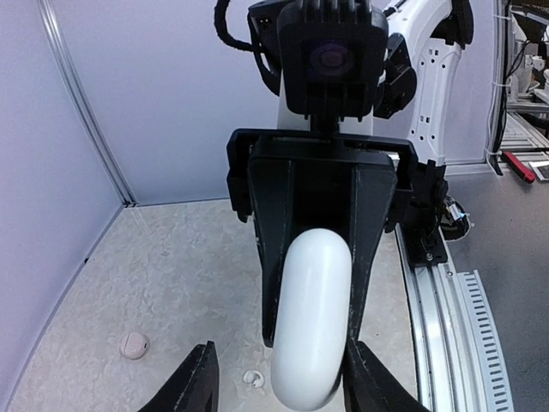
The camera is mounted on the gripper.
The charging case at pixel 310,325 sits 86 millimetres from the camera.
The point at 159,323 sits 474 millimetres from the camera.
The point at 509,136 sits 696 millimetres from the camera.
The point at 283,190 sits 129 millimetres from the camera.
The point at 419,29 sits 256 millimetres from the camera.
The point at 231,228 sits 637 millimetres from the camera.
